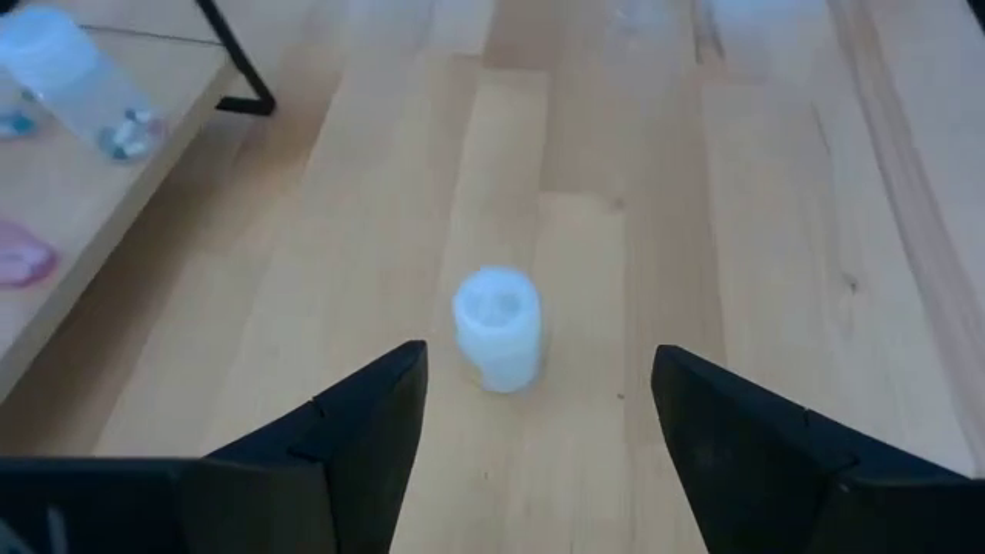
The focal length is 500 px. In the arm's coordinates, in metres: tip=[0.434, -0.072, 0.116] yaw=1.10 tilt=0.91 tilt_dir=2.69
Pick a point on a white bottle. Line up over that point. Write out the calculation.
White bottle: at (497, 299)
Going straight down, the gripper lands at: (530, 476)
Error right in the picture ~ -0.012 m
Error up in the picture ~ 0.049 m
Picture right, in the arm's axes = (cos(yaw), sin(yaw)) = (cos(1.10), sin(1.10)) = (0.454, 0.891)
Picture up, in the arm's axes = (-sin(yaw), cos(yaw)) = (-0.891, 0.454)
Move = error right * picture right + error up * picture up = -0.012 * (0.454, 0.891) + 0.049 * (-0.891, 0.454) = (-0.049, 0.012) m
New position = tip + move = (0.434, -0.072) + (-0.049, 0.012) = (0.385, -0.060) m
Distance to move = sqrt((-0.049)**2 + 0.012**2) = 0.050 m
Already lined up (within 0.02 m)? 0.050 >= 0.02, so no
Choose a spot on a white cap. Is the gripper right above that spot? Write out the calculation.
White cap: at (50, 54)
Going straight down, the gripper lands at: (530, 476)
Error right in the picture ~ -0.191 m
Error up in the picture ~ 0.141 m
Picture right, in the arm's axes = (cos(yaw), sin(yaw)) = (cos(1.10), sin(1.10)) = (0.454, 0.891)
Picture up, in the arm's axes = (-sin(yaw), cos(yaw)) = (-0.891, 0.454)
Move = error right * picture right + error up * picture up = -0.191 * (0.454, 0.891) + 0.141 * (-0.891, 0.454) = (-0.212, -0.106) m
New position = tip + move = (0.434, -0.072) + (-0.212, -0.106) = (0.222, -0.178) m
Distance to move = sqrt((-0.212)**2 + (-0.106)**2) = 0.237 m
Lined up (within 0.02 m)? 0.237 >= 0.02, so no
